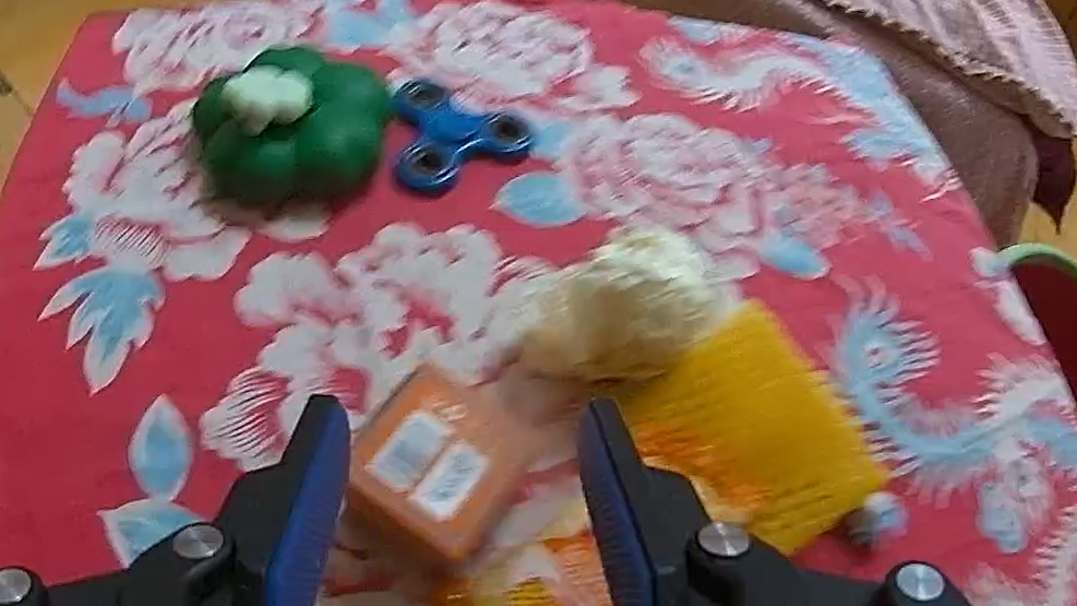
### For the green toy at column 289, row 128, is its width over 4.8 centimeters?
Yes.

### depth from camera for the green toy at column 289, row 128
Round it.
The camera is 28 centimeters from the green toy at column 289, row 128.

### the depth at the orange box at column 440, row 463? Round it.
Roughly 18 centimeters from the viewpoint.

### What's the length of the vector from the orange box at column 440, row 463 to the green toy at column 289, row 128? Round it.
Close to 17 centimeters.

